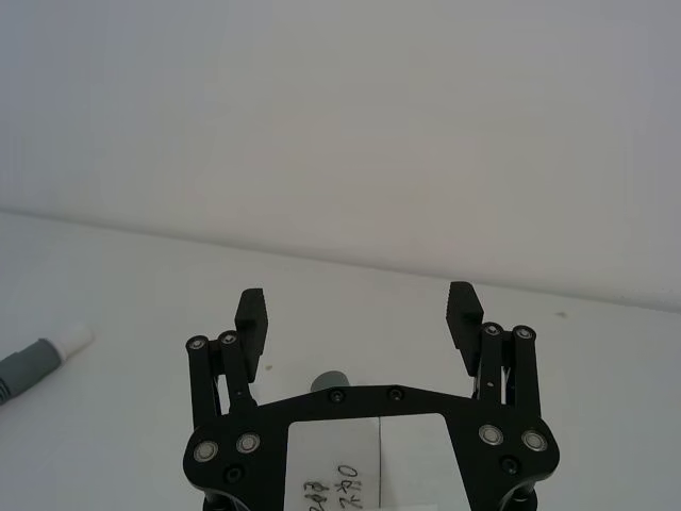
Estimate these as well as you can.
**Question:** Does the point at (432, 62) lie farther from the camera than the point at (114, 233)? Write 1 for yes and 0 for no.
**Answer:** 0

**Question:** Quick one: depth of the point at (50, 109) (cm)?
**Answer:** 45.6 centimeters

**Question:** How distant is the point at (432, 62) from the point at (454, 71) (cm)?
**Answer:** 2.2 centimeters

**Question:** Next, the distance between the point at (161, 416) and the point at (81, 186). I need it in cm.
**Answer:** 34.1 centimeters

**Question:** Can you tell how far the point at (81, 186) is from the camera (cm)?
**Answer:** 50.3 centimeters

